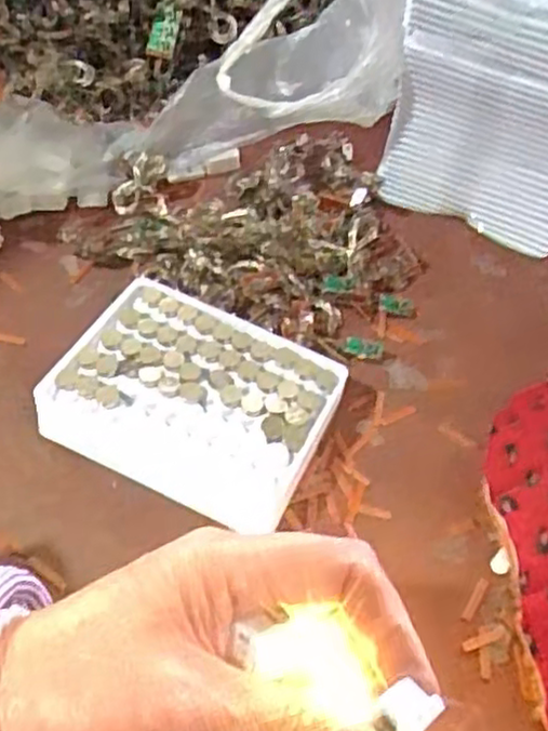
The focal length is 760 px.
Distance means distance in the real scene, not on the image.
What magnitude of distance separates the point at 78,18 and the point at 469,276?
12.51 inches

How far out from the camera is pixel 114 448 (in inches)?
14.77

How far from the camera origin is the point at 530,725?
1.092 ft

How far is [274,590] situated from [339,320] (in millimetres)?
243

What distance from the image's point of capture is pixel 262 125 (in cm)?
49.4

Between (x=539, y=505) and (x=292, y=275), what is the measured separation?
0.18 meters

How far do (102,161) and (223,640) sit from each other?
362 millimetres

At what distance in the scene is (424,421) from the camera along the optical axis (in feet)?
1.38

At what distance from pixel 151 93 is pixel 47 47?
0.09m

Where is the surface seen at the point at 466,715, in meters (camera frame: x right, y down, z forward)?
(0.081, 0.147, 0.334)

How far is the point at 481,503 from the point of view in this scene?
0.39 metres

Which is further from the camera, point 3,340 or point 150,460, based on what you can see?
point 3,340

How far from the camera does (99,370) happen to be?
383 millimetres

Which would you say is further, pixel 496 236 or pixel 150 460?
pixel 496 236

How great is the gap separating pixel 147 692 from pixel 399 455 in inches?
8.73

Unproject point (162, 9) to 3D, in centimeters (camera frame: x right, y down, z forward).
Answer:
(-8.0, -25.4, 52.4)

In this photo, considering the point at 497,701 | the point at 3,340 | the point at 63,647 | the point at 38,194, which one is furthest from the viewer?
the point at 38,194

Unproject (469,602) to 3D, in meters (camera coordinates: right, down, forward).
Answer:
(0.091, 0.109, 0.361)

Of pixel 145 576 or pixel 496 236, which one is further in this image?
pixel 496 236

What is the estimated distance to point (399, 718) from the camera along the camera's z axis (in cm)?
22.0

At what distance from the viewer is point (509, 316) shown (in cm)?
47.3

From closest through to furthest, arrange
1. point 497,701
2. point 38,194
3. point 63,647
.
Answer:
point 63,647 < point 497,701 < point 38,194

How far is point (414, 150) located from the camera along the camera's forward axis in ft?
1.63
